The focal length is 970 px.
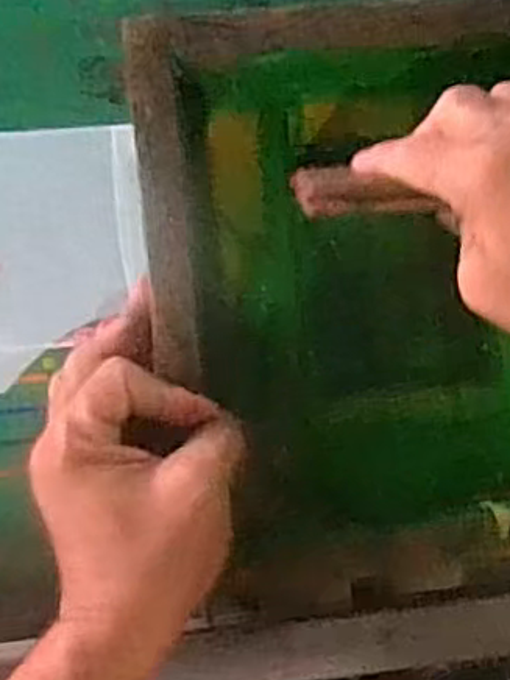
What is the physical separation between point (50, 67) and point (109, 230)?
9.7cm

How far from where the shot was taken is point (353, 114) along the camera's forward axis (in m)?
0.524

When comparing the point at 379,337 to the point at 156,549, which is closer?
the point at 156,549

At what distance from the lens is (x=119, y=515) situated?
1.407 ft

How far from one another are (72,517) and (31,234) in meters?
0.170

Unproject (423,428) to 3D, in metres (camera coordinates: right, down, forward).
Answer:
(0.093, 0.048, 0.529)

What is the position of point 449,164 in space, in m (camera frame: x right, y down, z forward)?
(0.081, -0.073, 0.396)

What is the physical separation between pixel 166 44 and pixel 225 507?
0.230m

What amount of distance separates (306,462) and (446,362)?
9.4 cm

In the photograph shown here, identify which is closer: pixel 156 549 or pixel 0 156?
pixel 156 549

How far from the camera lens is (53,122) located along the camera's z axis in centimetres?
54.8

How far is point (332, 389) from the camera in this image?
537 millimetres

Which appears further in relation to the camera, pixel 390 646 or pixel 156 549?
pixel 390 646

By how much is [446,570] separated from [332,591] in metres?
0.062

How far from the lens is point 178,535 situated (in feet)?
1.414

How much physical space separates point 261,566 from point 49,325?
6.68 inches

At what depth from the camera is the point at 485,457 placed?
51.8cm

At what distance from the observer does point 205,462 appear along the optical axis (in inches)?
17.32

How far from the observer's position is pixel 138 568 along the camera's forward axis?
426mm

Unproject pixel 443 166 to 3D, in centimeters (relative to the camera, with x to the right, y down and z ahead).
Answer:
(7.9, -7.3, 39.9)

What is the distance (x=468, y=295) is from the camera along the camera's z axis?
0.407m
